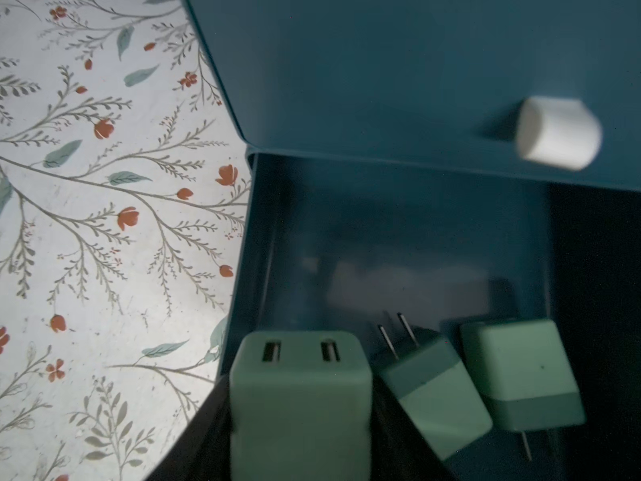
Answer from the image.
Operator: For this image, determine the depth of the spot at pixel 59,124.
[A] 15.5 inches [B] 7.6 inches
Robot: B
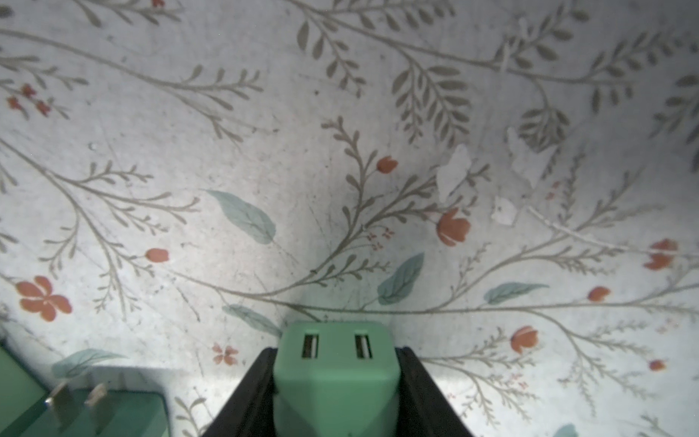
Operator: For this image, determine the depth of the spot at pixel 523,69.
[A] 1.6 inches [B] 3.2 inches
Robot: B
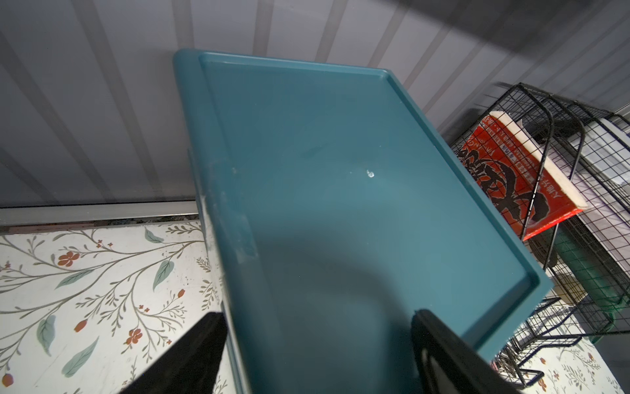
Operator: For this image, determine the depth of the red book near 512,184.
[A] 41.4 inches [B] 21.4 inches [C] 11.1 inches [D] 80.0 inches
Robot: C
